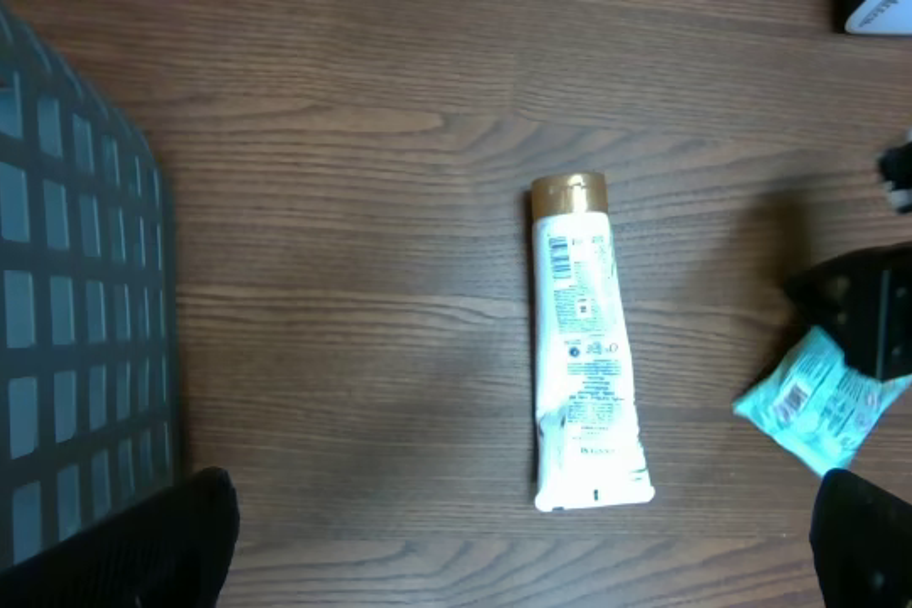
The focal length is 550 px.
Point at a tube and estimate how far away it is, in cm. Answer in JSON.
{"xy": [593, 472], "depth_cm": 34.1}
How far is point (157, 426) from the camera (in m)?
0.285
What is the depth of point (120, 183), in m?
0.258
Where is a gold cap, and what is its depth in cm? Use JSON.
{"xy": [571, 193], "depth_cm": 33.1}
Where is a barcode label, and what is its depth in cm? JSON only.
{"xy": [559, 247], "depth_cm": 33.0}
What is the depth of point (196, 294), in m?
0.344
